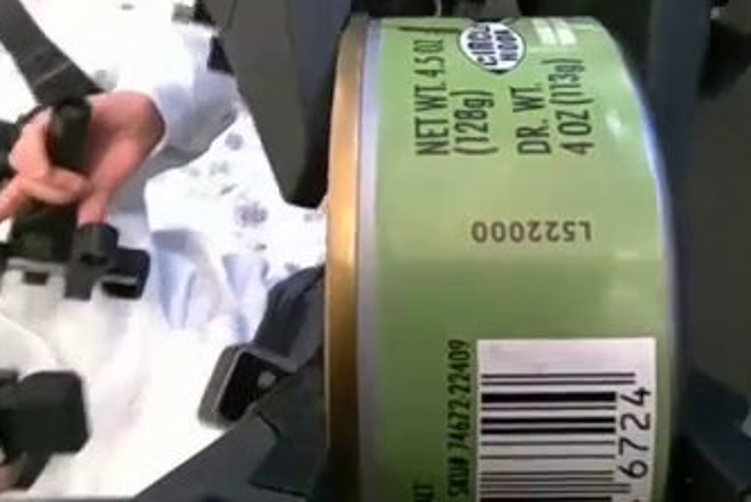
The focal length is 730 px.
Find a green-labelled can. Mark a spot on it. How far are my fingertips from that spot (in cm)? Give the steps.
Where the fingertips would meet: at (488, 352), depth ≈ 10.9 cm
Green-labelled can: at (498, 314), depth ≈ 6.7 cm
Forward = object depth - fingertip depth = 6.7 - 10.9 = -4.2 cm
Right of the fingertips ≈ -0.3 cm
Down from the fingertips ≈ -1.1 cm
Distance = sqrt(forward^2 + right^2 + down^2) = sqrt((-4.2)^2 + (-0.3)^2 + (-1.1)^2) = 4.4 cm
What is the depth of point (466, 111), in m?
0.07
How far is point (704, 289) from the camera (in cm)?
23.5
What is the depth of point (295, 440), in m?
0.07
